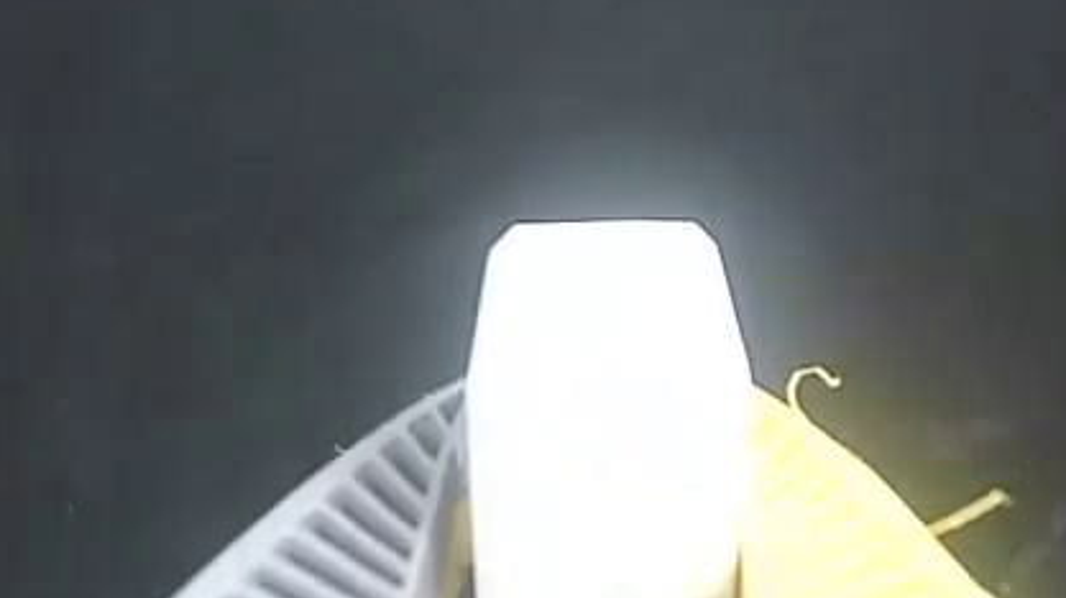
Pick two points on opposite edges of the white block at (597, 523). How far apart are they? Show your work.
True span ≈ 2.4 cm
Edge pixels: (474, 523), (737, 523)
Span in the image = 737 − 474 = 263 px
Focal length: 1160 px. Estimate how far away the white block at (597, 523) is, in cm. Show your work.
Depth = focal length × true span / span in the image = 1160 × 2.4 / 263 = 10.6 cm
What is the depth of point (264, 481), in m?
0.240
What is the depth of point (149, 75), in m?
0.233
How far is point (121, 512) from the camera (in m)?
0.231
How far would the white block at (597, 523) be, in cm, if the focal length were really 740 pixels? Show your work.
Depth = focal length × true span / span in the image = 740 × 2.4 / 263 = 6.8 cm
